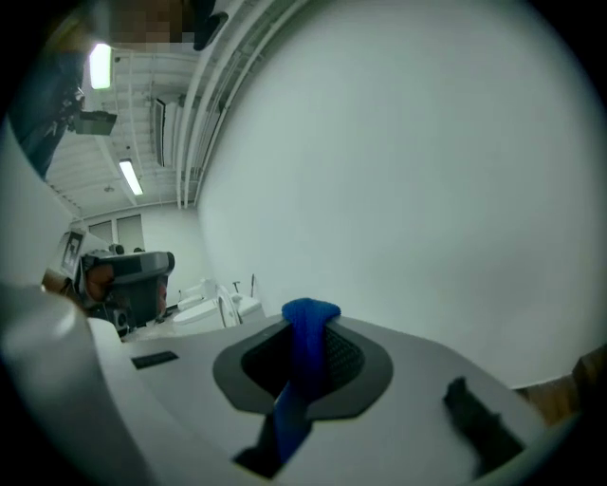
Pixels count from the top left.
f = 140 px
* **pixel (386, 305) camera range:** 22.3 in.
* **distance camera to pixel (368, 239):** 22.7 in.
* **pixel (346, 202) depth value:** 23.9 in.
